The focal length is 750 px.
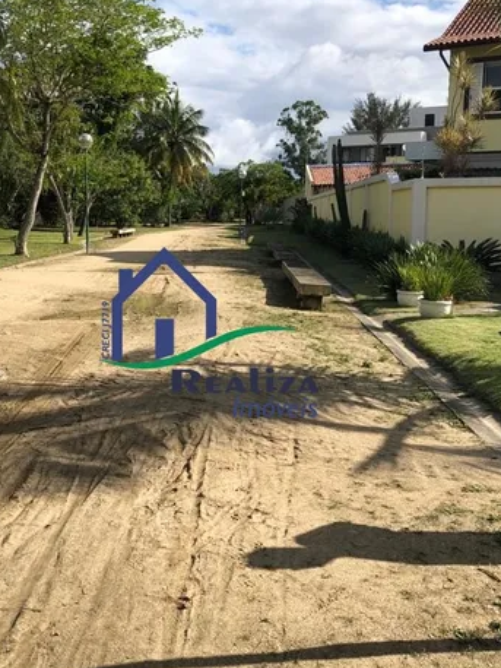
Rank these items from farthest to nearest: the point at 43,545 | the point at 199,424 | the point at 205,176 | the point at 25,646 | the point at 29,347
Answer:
the point at 205,176
the point at 29,347
the point at 199,424
the point at 43,545
the point at 25,646

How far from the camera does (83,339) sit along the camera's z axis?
8.86 meters

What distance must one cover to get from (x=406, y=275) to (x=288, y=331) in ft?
10.7

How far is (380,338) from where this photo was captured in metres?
9.80

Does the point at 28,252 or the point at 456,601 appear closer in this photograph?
the point at 456,601

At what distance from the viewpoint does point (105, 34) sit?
20092 mm

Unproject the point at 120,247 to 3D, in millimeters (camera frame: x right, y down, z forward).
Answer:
(-4724, -3127, 26840)

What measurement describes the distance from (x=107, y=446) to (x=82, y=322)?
5216 mm

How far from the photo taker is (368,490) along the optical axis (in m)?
4.63

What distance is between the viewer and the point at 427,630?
10.2 ft

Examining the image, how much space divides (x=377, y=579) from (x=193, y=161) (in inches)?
2140

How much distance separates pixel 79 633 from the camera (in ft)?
9.79

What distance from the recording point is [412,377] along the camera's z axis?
7.74 m

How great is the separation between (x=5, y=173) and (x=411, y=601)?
32.3m

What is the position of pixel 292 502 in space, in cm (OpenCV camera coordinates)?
(25, 99, 440)

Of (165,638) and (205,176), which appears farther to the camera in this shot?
(205,176)

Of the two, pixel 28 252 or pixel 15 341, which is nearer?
pixel 15 341

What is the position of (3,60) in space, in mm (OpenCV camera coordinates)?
(-6498, -7190, 19291)

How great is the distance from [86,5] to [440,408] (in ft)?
55.9

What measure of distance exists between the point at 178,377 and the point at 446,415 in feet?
8.05

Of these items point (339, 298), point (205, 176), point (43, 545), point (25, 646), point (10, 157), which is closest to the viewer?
point (25, 646)

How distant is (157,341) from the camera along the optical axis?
29.0ft

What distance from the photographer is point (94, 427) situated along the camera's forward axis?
217 inches
